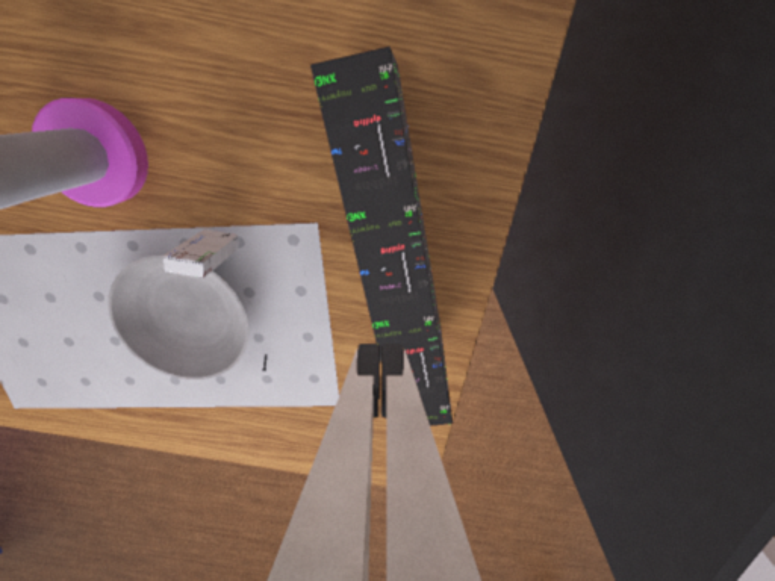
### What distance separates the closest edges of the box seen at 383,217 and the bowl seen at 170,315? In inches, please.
5.5

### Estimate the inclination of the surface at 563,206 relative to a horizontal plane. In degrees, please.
90

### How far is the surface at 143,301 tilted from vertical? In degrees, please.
58

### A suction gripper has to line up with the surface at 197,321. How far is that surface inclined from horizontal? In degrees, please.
0

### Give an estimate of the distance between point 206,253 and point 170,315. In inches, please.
5.1

